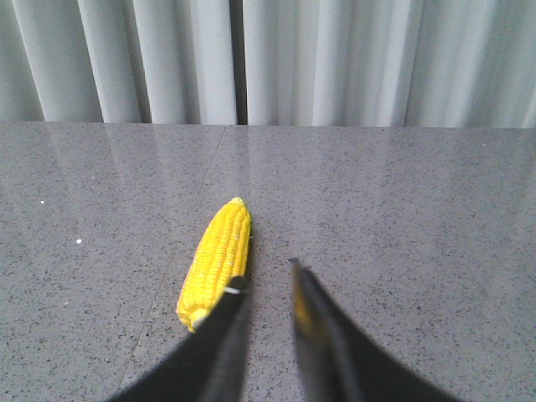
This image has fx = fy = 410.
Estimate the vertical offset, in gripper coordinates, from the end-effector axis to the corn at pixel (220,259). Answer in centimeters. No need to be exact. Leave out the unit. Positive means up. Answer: -11
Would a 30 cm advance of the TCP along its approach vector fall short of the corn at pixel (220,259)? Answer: no
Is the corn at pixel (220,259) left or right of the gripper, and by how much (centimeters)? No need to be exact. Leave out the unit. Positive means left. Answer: 4
